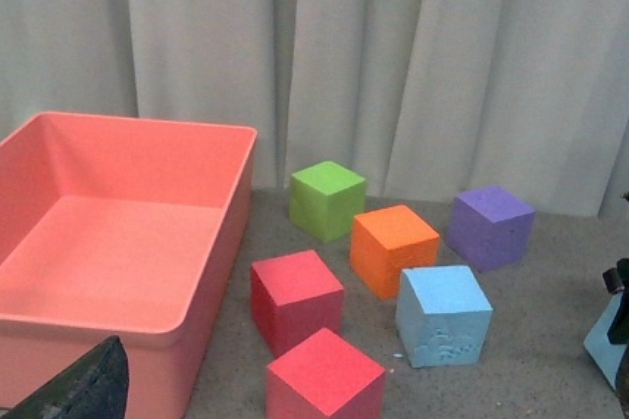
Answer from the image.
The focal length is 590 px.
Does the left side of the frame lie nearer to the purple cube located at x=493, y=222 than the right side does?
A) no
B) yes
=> A)
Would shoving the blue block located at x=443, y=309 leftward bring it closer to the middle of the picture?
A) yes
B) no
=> A)
